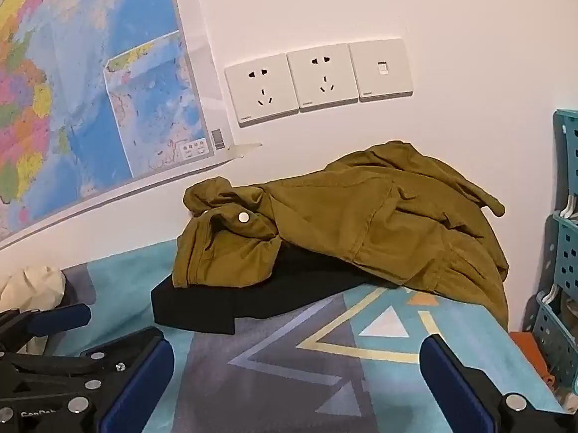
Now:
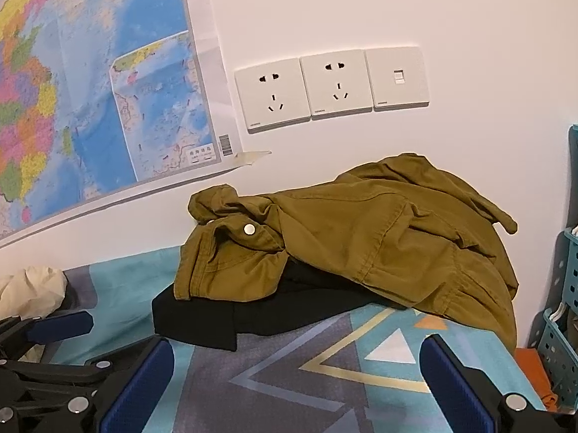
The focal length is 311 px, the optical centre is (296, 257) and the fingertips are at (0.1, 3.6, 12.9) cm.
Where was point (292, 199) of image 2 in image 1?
[283, 187]
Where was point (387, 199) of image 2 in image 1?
[375, 183]
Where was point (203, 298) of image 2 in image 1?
[201, 285]
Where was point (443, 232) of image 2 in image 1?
[430, 213]
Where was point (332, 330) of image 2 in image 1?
[327, 310]
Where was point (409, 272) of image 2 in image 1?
[398, 250]
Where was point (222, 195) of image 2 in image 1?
[216, 187]
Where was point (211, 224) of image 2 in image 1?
[206, 213]
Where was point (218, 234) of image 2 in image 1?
[214, 223]
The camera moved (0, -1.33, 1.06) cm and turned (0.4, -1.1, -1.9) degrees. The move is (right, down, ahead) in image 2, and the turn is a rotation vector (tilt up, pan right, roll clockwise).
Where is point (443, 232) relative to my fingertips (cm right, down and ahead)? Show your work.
Same point in image 1: (430, 213)
Lens distortion: significant, but it mostly cancels in the depth
Without the rotation = (430, 213) rotated by (-0.4, 1.1, 1.9) degrees = (438, 219)
Parallax in y = 219 - 232 = -13 px
Pixels from centre = 219 - 257 = -38 px
Depth = (focal length * move down - pixels from centre * move ahead) / parallax = (311 * (-1.33) - (-38) * 1.06) / (-13) = (-413.63 - (-40.28)) / (-13) = -373.35 / (-13) = 28.7 cm
Right of the camera ≈ 14.8 cm
Down from the camera ≈ -2.5 cm
Offset = (right, down, depth) - fingertips = (14.8, -2.5, 28.7) - (0.1, 3.6, 12.9) = (14.7, -6.1, 15.8) cm
If I closed now, would that point be between the fingertips? no
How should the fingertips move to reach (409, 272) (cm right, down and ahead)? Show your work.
Same point in image 1: (398, 250)
Lens distortion: too large to triangulate
Estimated depth ≈ 26.6 cm
Right of the camera ≈ 10.2 cm
Down from the camera ≈ 1.4 cm
Offset = (right, down, depth) - fingertips = (10.2, 1.4, 26.6) - (0.1, 3.6, 12.9) = (10.1, -2.2, 13.7) cm
If I closed now, would that point be between the fingertips? no
